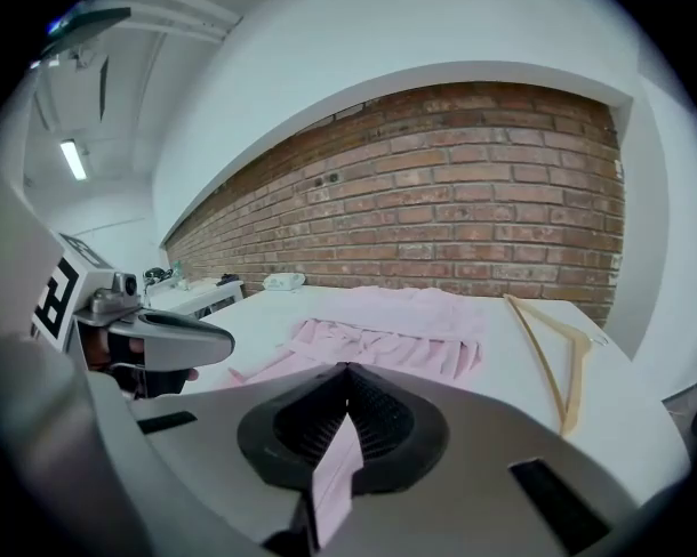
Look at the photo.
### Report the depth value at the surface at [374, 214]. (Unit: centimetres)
57.0 centimetres

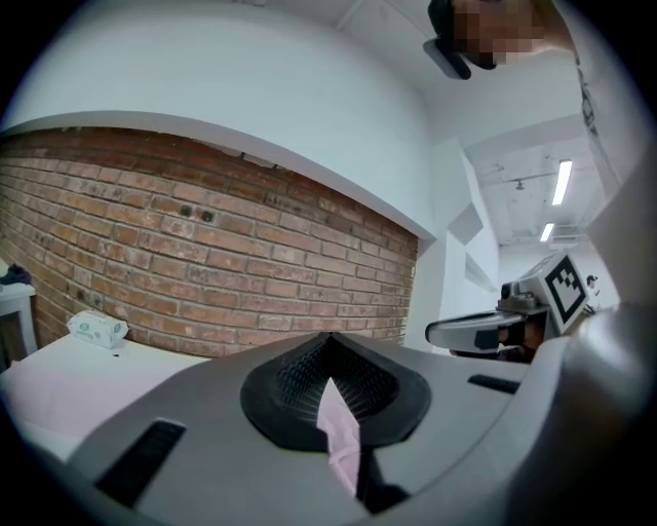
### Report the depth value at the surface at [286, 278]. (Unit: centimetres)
51.5 centimetres

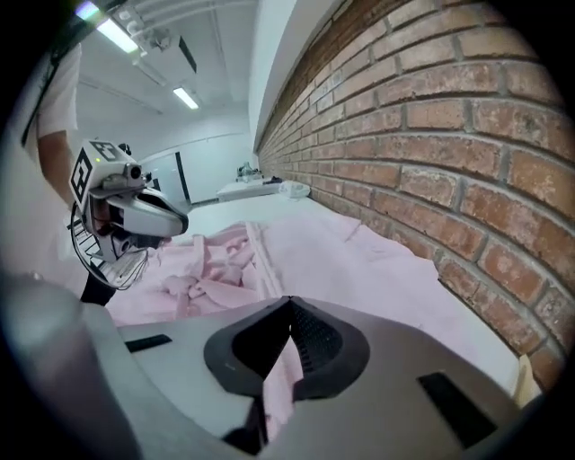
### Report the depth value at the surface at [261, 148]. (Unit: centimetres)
243.4 centimetres

